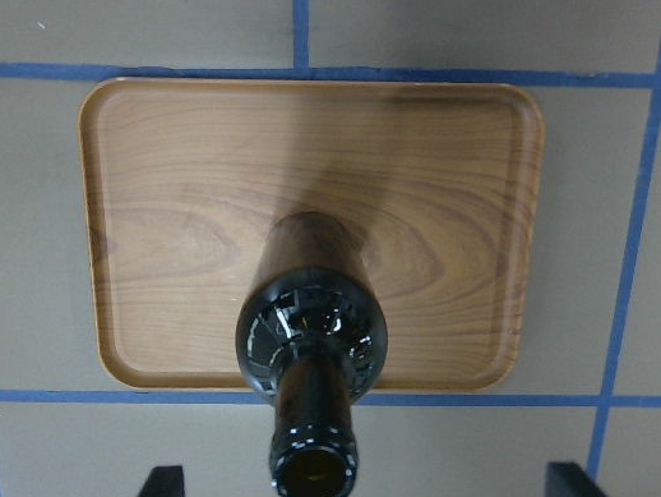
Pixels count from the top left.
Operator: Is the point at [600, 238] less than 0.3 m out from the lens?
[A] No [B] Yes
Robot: A
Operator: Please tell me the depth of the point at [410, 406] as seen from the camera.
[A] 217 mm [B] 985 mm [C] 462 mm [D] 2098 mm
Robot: C
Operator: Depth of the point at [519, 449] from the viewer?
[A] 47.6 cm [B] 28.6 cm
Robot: A
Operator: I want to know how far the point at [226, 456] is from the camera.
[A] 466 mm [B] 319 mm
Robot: A
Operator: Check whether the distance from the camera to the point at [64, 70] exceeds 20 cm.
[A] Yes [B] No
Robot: A
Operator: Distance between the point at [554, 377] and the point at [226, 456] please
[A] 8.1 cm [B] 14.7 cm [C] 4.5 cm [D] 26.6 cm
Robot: D
